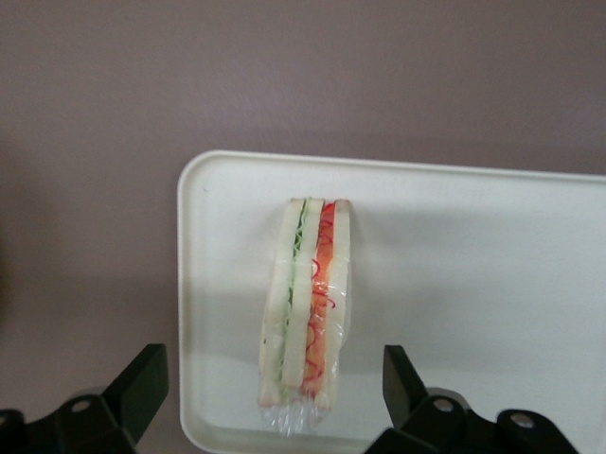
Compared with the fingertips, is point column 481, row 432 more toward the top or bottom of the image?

Point column 481, row 432 is closer to the bottom edge than the fingertips.

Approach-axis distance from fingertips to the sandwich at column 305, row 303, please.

Still 2.2 in.

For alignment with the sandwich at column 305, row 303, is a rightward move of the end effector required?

Yes.

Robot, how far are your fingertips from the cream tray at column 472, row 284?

Estimated at 7.8 in.

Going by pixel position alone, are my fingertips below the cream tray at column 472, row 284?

Yes.

